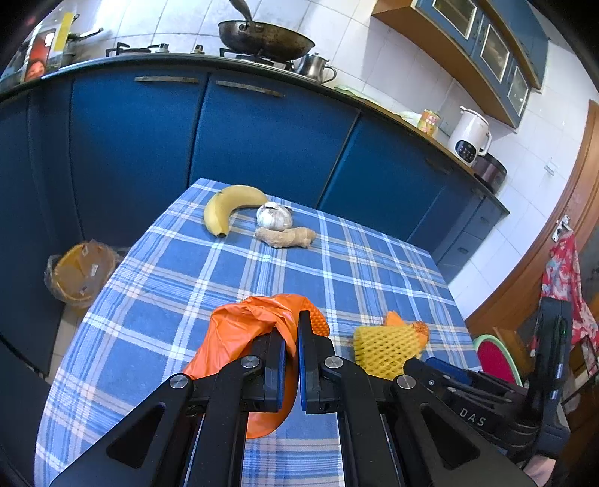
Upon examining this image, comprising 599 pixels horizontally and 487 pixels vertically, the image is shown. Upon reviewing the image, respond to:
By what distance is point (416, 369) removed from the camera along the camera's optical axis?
0.165m

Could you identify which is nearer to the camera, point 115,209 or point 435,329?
point 435,329

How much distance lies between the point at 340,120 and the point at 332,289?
444 mm

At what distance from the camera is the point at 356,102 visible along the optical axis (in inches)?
18.55

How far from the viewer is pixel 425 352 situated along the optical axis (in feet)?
0.855

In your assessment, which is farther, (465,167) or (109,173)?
(465,167)

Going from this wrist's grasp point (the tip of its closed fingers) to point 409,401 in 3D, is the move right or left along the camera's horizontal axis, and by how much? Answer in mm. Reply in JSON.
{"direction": "right", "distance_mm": 36}

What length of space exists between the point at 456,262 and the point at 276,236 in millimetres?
1367

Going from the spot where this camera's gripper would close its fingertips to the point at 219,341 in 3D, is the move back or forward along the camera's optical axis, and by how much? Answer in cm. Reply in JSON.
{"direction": "back", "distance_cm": 3.2}

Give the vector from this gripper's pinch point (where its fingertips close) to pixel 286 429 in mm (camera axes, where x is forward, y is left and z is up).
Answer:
(21, 6, -108)

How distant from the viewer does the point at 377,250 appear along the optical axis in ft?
1.364

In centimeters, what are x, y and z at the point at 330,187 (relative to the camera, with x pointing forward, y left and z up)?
(64.4, -10.6, 19.7)

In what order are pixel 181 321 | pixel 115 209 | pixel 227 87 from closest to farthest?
pixel 181 321, pixel 227 87, pixel 115 209

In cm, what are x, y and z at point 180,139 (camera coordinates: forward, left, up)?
(44.5, 26.8, 27.3)

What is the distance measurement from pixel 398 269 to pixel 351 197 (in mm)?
356

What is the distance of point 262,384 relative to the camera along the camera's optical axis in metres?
0.070

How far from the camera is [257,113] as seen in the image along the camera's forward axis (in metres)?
0.455

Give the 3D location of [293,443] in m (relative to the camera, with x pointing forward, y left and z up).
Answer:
(0.142, 0.001, -0.153)

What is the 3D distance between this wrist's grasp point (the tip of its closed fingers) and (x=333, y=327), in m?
0.138

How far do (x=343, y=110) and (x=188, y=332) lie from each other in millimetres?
574

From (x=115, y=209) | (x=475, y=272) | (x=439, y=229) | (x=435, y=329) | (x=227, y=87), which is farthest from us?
(x=475, y=272)

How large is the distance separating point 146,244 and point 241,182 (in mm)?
372

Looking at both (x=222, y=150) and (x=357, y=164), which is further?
(x=357, y=164)

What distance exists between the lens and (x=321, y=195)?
66.0cm

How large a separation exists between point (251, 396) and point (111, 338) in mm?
175

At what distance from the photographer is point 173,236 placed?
0.893ft

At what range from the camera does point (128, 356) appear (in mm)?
147
